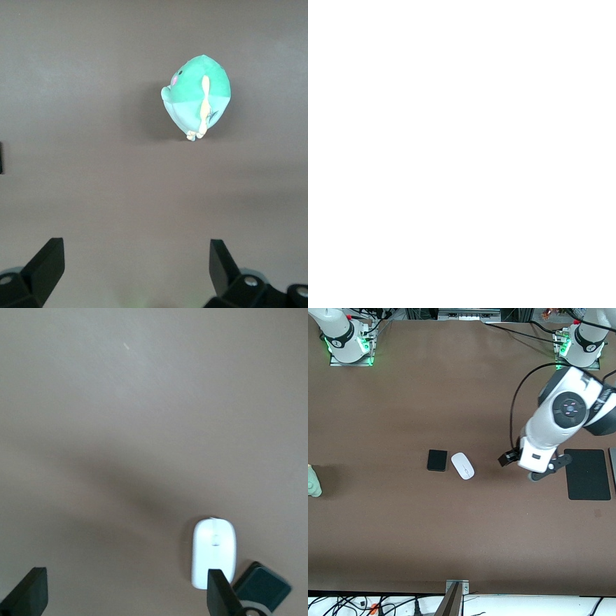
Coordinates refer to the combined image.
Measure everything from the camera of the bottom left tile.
(1) Along the approach vector, what's the offset from the TCP to the mouse seen at (214, 551) (centimetres)? Digits only.
Solution: 20.8
(2) sideways offset the mouse seen at (214, 551) vs gripper
(in centimetres)
Solution: right by 10.7
(3) Determine the lateral and vertical displacement of the end effector required to align it with the phone seen at (262, 585) in the tool frame. (in centimetres)
Solution: right by 18.7 / down by 12.9
(4) Project the fingertip-to-phone seen at (262, 585) vector onto the approach axis: how long is it (centimetres)? Digits only.
Solution: 23.0
